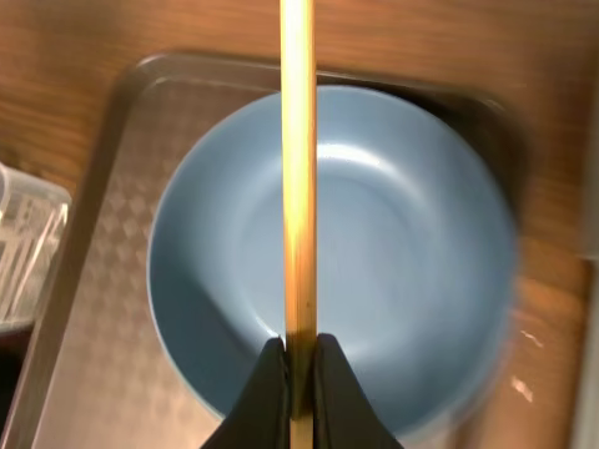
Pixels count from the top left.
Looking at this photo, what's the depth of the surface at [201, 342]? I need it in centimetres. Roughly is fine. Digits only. 25
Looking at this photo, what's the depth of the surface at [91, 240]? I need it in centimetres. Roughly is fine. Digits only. 30
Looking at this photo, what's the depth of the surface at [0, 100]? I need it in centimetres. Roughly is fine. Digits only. 34
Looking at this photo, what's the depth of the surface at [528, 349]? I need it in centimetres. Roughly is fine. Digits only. 24
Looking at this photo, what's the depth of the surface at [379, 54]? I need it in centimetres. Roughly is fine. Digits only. 29
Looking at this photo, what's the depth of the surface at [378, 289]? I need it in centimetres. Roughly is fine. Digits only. 26
